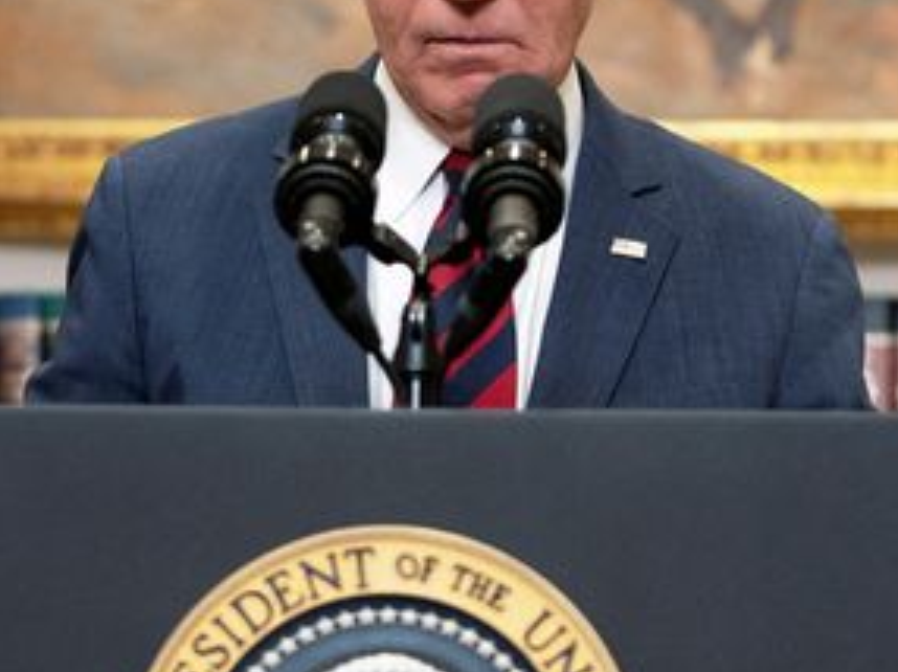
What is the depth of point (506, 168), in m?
2.11
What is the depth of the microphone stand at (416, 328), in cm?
210.4
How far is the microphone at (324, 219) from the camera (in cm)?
212.1
